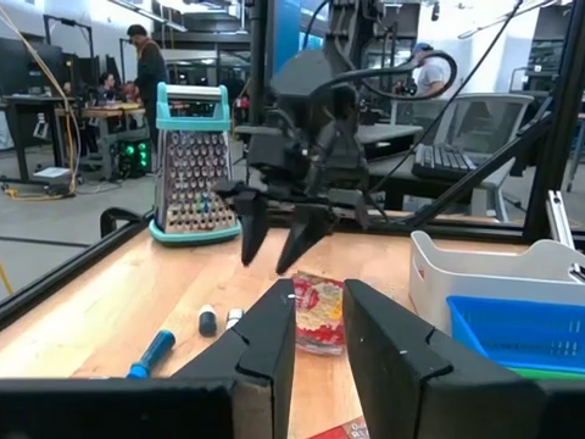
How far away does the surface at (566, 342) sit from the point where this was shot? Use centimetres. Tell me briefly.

Roughly 39.9 cm.

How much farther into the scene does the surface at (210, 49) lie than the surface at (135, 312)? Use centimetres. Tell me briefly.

by 425.4 cm

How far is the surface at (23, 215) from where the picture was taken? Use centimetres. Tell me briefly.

325.2 cm, roughly.

